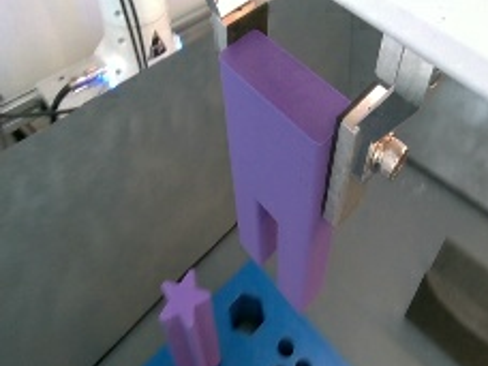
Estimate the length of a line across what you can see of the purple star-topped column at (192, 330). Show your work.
Actual size ≈ 4.3 cm
Edges: (168, 334), (214, 327)
Apparent size = sqrt((214 - 168)^2 + (334 - 327)^2) = 47 px
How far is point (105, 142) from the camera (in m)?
0.415
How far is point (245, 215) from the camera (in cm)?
19.2
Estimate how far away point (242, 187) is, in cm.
17.7
